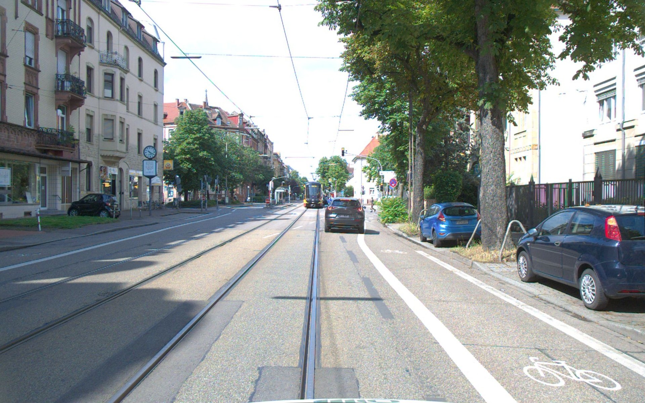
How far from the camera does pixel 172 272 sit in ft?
36.1

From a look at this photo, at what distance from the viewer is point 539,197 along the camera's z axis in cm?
2213

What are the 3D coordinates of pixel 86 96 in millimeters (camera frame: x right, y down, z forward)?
(-17735, -7138, 39790)

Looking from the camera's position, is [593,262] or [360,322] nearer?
[360,322]

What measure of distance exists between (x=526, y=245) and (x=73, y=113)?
35.3m

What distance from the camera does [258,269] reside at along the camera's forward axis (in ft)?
37.7

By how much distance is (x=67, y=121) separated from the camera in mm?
37160

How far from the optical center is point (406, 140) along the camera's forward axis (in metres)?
34.0

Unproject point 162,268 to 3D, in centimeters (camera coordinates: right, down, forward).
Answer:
(-357, 145, 1173)

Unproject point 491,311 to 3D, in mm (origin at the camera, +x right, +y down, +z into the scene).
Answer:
(2332, 1539, 7737)

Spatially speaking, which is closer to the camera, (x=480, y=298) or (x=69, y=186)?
(x=480, y=298)

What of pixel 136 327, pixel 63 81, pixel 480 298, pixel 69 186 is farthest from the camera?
pixel 69 186

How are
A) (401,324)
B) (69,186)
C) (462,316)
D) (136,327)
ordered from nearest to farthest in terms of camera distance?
(136,327)
(401,324)
(462,316)
(69,186)

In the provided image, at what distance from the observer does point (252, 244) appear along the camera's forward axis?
17.7m

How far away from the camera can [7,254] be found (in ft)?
49.6

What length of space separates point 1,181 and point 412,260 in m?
25.0

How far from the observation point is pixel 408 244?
1939 centimetres

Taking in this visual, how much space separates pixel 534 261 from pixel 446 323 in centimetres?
438

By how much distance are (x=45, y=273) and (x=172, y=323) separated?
19.6 feet

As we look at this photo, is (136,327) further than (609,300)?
No

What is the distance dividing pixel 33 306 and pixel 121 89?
133 ft

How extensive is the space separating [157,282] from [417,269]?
5.67 metres

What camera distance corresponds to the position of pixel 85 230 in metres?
24.8
